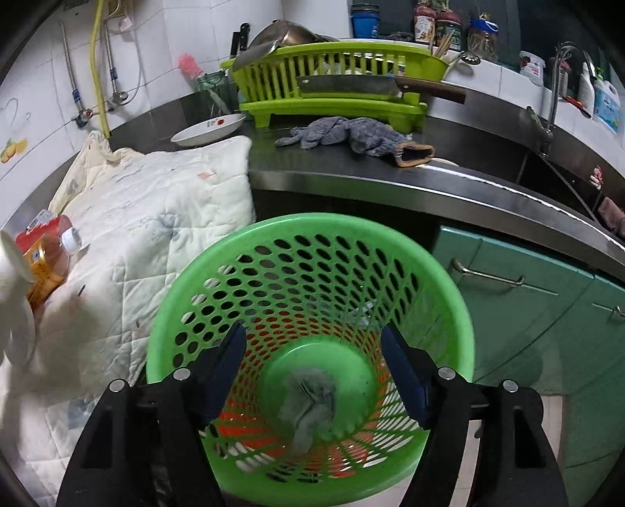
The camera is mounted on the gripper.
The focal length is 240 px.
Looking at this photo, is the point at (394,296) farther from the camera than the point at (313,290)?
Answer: no
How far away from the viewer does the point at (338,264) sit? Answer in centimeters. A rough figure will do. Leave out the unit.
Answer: 29
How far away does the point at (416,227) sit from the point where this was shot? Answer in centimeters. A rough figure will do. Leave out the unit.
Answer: 29
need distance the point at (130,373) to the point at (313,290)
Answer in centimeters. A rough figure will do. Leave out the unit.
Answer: 27
